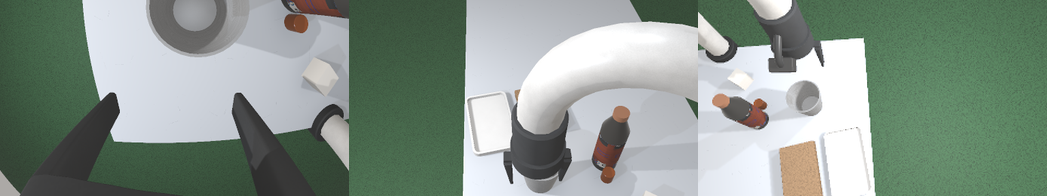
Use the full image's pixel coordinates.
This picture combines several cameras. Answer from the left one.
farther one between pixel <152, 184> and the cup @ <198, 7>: pixel <152, 184>
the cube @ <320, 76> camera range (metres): 0.183
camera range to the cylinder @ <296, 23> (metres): 0.165
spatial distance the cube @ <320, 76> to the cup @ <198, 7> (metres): 0.208
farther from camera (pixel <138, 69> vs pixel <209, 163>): pixel <209, 163>
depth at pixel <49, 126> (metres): 1.180
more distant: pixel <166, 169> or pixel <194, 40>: pixel <166, 169>
